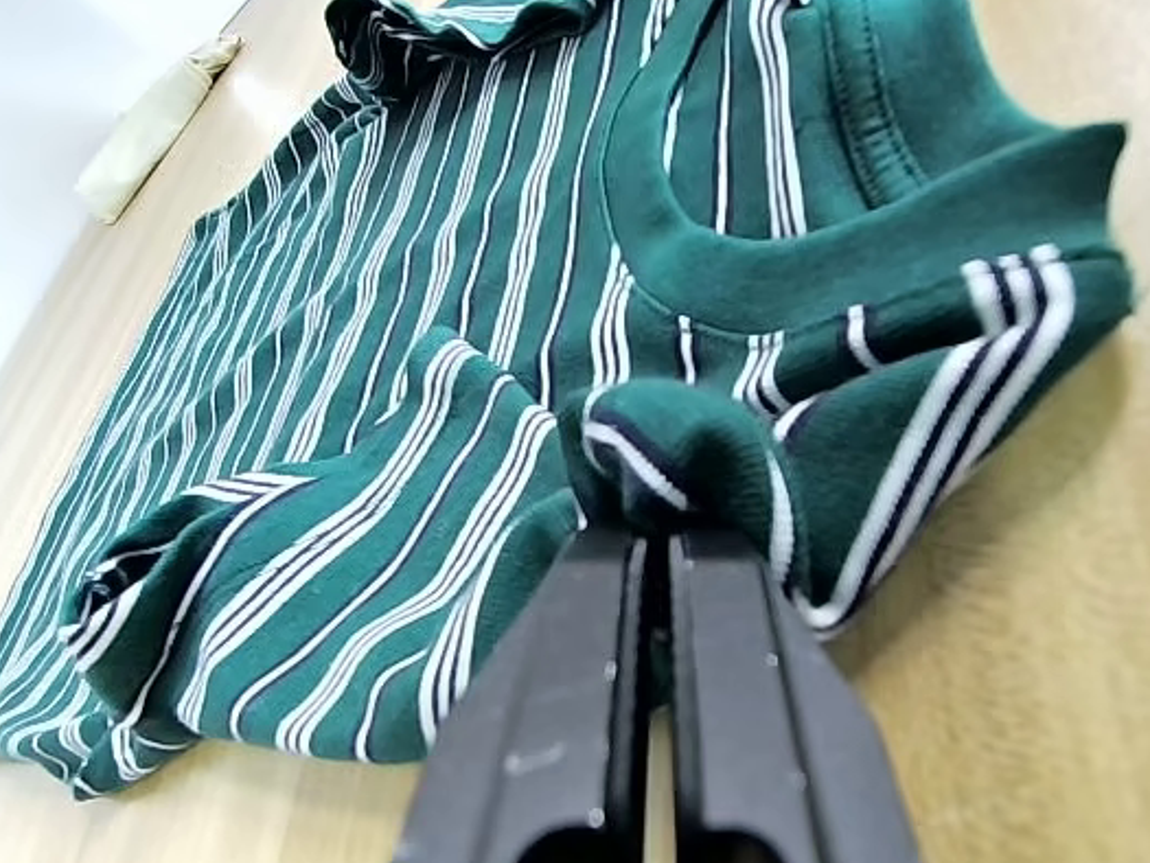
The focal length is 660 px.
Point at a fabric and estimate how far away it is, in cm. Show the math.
Position in the image: (147, 130)
Edges: (90, 208), (212, 40)
Size in the image = sqrt((212 - 90)^2 + (208 - 40)^2) = 208 px
Real size ≈ 21.1 cm
Depth = focal length * real size / size in the image = 660 * 21.1 / 208 = 67.0 cm
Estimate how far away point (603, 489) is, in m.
0.09
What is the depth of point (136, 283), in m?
0.51
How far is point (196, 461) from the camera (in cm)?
28.3
